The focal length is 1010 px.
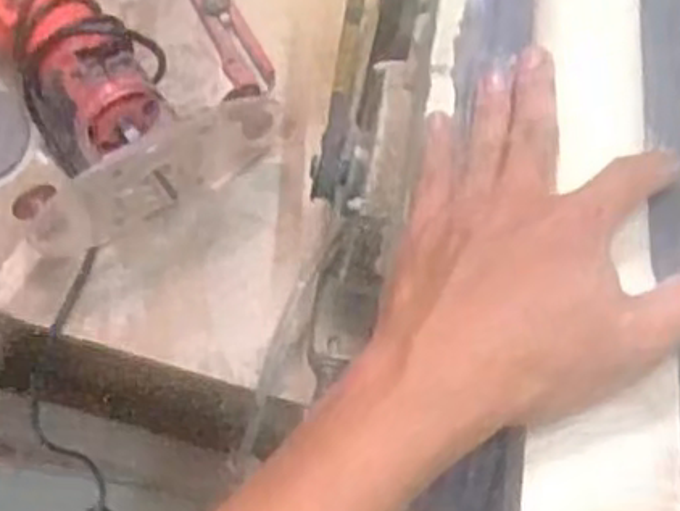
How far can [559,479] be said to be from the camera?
371 mm

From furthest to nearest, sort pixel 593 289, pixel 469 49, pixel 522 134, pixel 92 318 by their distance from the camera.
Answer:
pixel 92 318, pixel 469 49, pixel 522 134, pixel 593 289

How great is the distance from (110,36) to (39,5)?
76mm

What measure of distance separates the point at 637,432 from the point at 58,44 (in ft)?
1.587

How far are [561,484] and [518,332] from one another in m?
0.060

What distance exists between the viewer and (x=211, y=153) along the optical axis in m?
0.706

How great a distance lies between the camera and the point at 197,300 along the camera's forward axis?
702mm

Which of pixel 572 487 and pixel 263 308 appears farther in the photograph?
pixel 263 308

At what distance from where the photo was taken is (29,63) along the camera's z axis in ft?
2.336

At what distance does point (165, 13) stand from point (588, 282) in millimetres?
539

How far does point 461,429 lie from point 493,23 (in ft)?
0.761

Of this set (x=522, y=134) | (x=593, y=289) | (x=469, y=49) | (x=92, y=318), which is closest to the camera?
(x=593, y=289)

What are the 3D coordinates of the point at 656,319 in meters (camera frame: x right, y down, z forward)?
(0.113, 0.024, 0.376)

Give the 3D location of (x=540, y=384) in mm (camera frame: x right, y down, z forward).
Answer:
(70, 45, 360)

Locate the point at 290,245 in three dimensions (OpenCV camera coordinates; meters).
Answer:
(-0.036, -0.007, 0.729)

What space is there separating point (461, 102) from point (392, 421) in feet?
0.631

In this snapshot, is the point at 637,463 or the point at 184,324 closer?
the point at 637,463

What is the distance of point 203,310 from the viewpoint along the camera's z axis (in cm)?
69.9

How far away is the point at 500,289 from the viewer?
0.366 metres

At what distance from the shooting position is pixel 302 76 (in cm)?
79.0

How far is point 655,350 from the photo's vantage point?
0.377 metres

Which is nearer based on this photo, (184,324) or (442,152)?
(442,152)

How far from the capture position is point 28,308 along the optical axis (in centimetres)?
68.5
